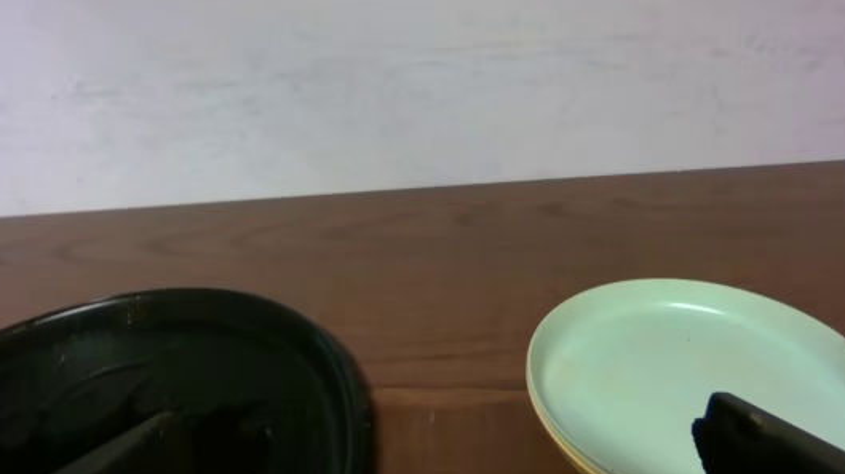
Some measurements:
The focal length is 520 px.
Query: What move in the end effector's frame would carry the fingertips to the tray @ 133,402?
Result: Shift 198 millimetres left, 159 millimetres down and 197 millimetres forward.
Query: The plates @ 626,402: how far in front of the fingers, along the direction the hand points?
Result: Something like 167 millimetres.
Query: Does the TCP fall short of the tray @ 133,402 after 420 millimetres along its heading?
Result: no
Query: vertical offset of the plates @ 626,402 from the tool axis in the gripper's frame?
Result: The gripper should go 131 millimetres down.
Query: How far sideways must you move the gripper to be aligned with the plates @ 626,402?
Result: It's 113 millimetres right.
